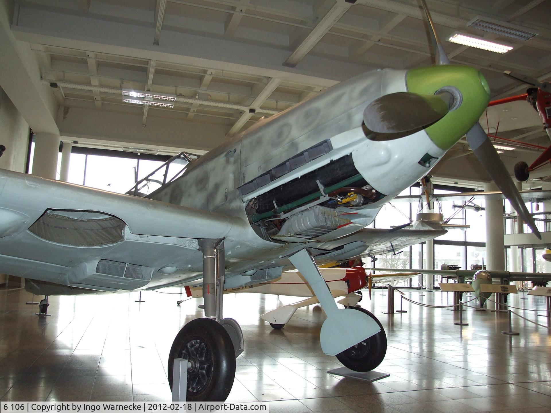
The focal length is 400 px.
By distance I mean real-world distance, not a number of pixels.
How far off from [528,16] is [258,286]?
9014mm

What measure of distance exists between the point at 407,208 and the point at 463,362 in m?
22.5

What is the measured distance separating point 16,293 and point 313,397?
43.4 ft

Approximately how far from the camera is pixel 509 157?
21.7m

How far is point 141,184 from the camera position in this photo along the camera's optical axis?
5203mm

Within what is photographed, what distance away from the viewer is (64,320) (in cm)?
812

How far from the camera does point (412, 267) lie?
2691 cm

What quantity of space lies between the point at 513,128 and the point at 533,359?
11.1 metres

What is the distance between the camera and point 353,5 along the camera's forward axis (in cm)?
947

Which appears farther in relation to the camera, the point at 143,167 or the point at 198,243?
the point at 143,167

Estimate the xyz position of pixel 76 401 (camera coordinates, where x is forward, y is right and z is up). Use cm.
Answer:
(335, -168, -164)

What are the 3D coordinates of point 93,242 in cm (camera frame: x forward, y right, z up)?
(359, -164, -33)

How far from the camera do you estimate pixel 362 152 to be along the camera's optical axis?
9.25 ft

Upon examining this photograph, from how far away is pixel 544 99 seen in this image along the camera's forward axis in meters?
10.1

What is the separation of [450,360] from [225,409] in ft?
12.1

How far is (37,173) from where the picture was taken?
14523mm

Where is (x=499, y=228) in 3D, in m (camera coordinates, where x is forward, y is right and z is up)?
(20.39, 11.50, -1.11)

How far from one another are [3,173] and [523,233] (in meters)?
26.9

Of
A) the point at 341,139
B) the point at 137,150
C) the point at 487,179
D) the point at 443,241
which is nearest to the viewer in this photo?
the point at 341,139

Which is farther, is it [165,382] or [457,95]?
[165,382]

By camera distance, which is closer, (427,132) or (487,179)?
(427,132)

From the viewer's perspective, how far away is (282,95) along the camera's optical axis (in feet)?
49.5

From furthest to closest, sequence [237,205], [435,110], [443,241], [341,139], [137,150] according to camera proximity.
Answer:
[443,241]
[137,150]
[237,205]
[341,139]
[435,110]
